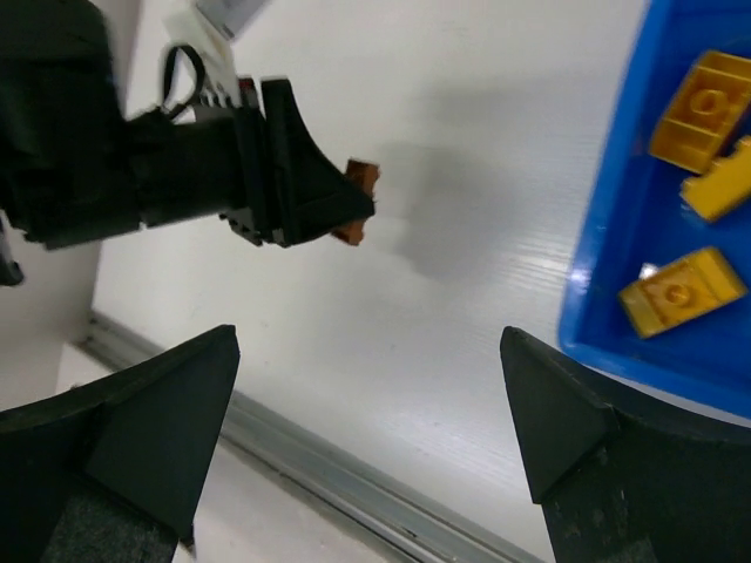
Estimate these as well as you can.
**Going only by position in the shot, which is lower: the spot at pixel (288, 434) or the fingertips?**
The spot at pixel (288, 434) is lower in the shot.

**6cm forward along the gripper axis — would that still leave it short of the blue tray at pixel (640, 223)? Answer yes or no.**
yes

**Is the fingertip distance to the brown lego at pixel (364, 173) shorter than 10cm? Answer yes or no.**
no

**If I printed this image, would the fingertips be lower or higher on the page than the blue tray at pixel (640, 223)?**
In the image, the fingertips appear lower than the blue tray at pixel (640, 223).

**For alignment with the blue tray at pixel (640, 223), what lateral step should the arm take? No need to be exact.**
My estimate is 17cm right.

